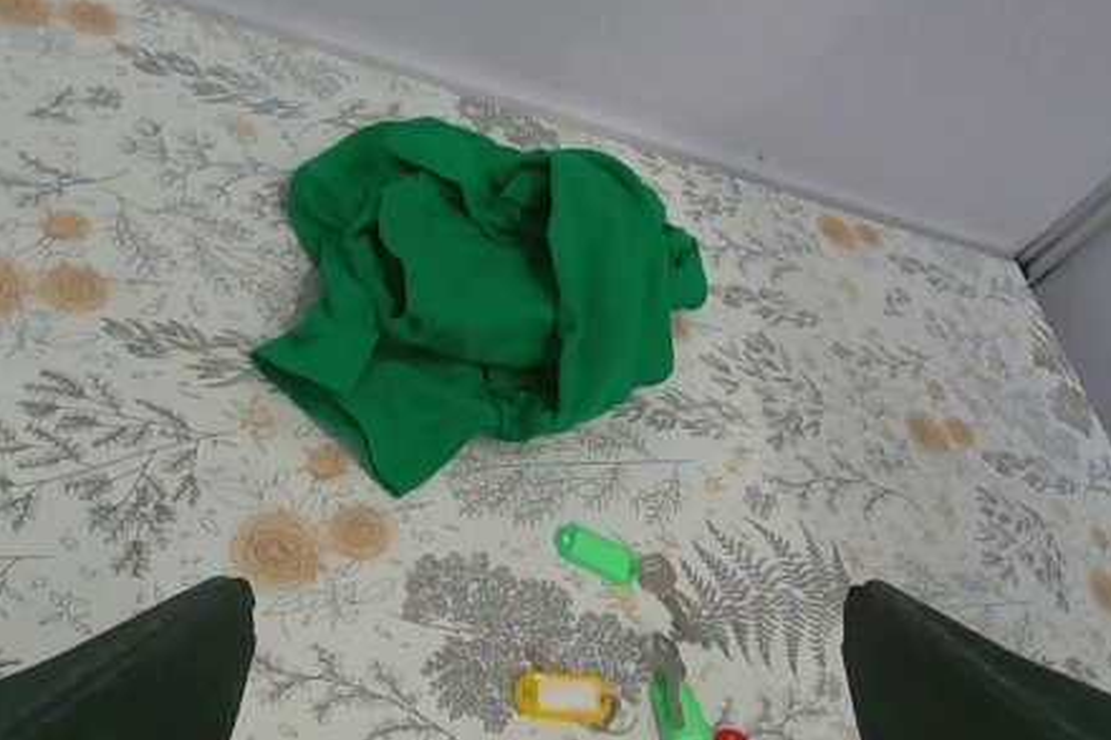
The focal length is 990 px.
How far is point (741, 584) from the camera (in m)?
0.553
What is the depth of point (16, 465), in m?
0.398
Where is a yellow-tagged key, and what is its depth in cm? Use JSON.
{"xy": [546, 698], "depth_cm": 45.3}
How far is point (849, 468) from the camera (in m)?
0.656
